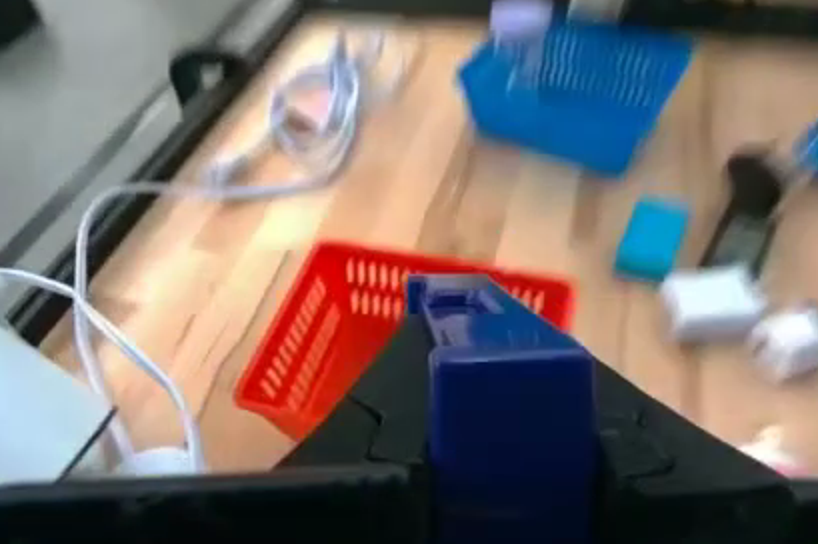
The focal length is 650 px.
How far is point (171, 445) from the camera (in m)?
0.359
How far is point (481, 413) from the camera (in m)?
0.064
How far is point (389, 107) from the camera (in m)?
0.567
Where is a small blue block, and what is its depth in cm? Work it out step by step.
Location: (657, 223)
Edges: (626, 230), (679, 246)
Size in pixels = √((679 − 626)² + (246 − 230)²) = 55 px
Physical size ≈ 3.4 cm
Depth = focal length × physical size / size in pixels = 650 × 3.4 / 55 = 40.2 cm
